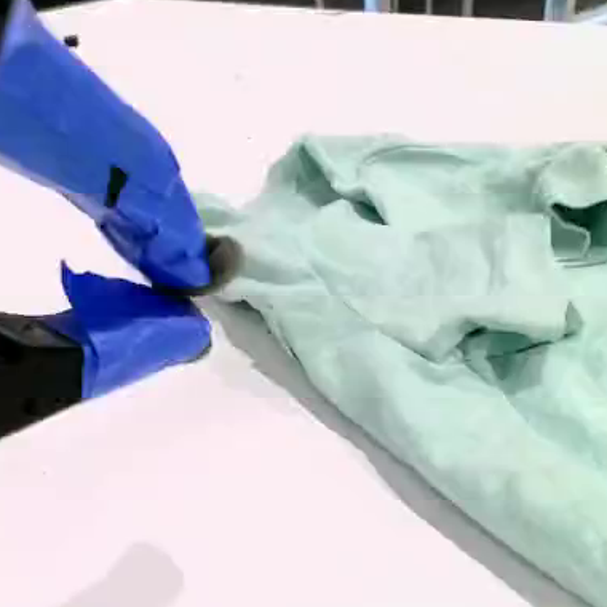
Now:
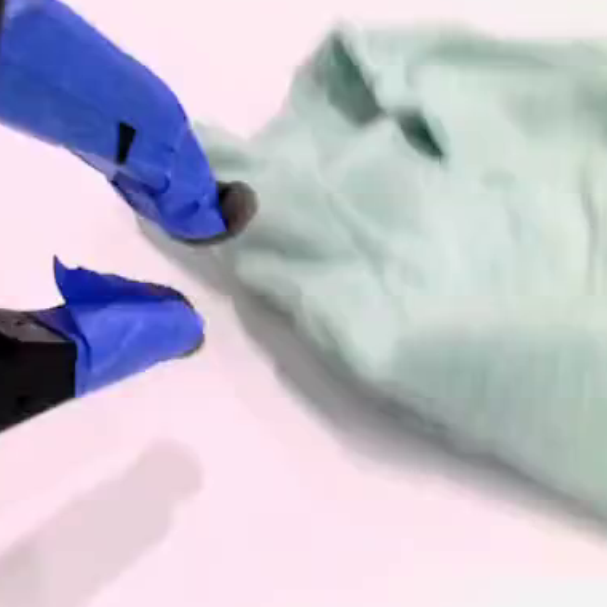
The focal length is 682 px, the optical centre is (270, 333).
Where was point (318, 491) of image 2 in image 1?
[298, 529]
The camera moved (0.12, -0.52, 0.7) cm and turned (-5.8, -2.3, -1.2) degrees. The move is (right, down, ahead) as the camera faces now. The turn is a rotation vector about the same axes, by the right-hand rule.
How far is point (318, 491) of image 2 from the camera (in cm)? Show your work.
In image 1: (298, 529)
Lens distortion: too large to triangulate
Depth ≈ 14.1 cm
